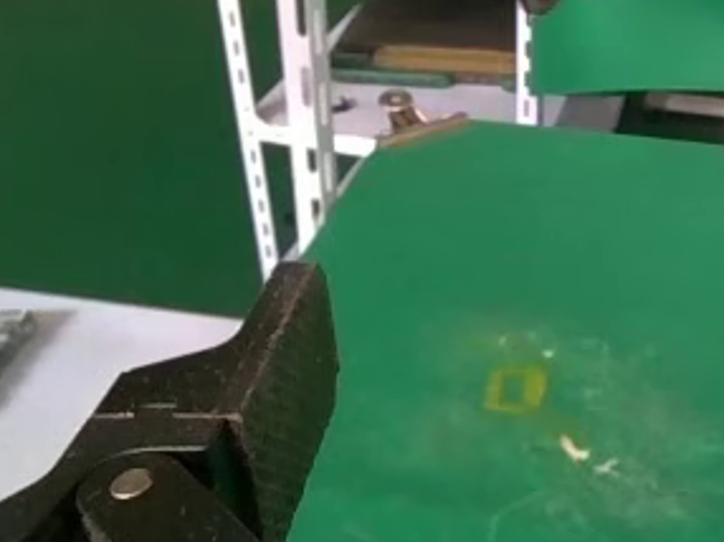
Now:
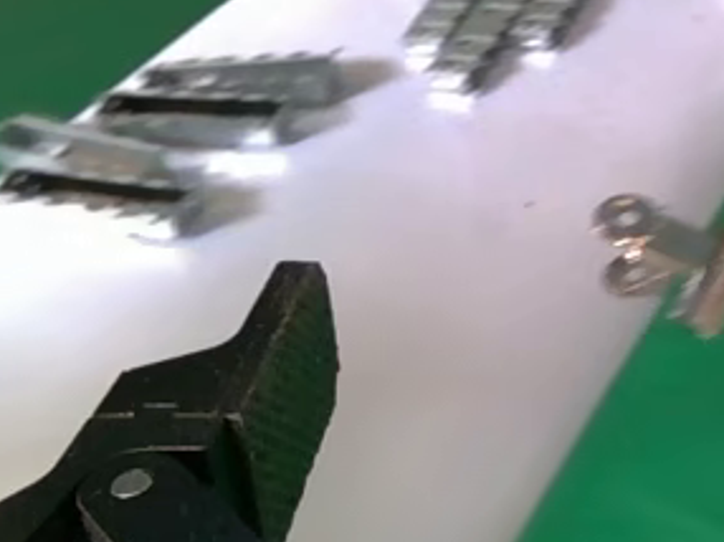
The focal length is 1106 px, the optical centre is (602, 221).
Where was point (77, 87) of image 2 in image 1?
out of view
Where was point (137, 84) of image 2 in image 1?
out of view
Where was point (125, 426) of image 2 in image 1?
on the gripper
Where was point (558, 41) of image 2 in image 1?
out of view
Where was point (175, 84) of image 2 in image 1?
out of view
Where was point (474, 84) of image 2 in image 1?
out of view
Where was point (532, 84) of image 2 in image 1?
out of view
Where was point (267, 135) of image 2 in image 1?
out of view
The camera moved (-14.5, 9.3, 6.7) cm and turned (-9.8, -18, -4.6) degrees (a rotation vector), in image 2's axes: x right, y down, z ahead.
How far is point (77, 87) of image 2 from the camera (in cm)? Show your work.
Same point in image 1: out of view, so can't triangulate
Estimated depth ≈ 178.6 cm
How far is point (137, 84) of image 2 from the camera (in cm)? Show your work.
Same point in image 1: out of view, so can't triangulate
Estimated depth ≈ 66.5 cm
